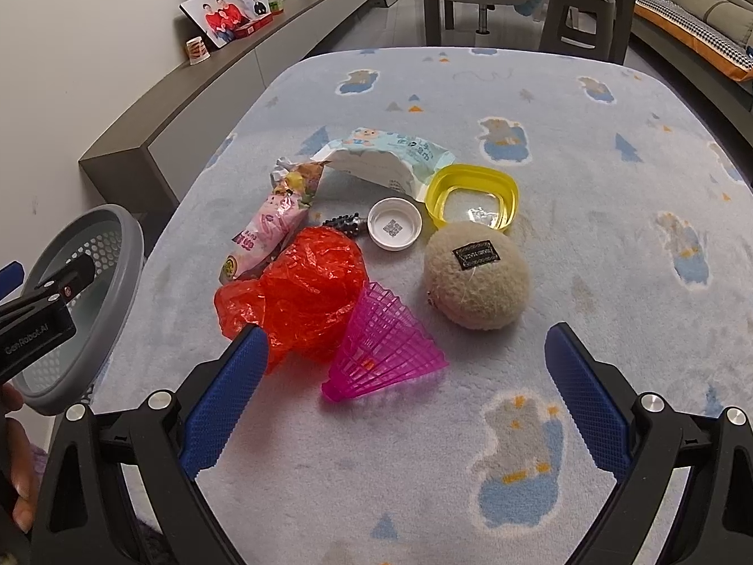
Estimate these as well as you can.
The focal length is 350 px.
The width across the beige fuzzy ball works out to 6.5 cm.
The pink snack wrapper has a depth from the camera of 24.2 cm.
As for the pink ribbed plastic cone and the table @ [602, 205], the farther away is the table.
The estimated distance from the white round cap @ [395, 226] to the beige fuzzy ball @ [478, 281] is 9.7 cm.
Checking the beige fuzzy ball against the pale wet-wipe pack, the farther from the camera turns out to be the pale wet-wipe pack.
Depth-wise, of the yellow plastic lid and the crumpled red plastic bag, the nearer is the crumpled red plastic bag.
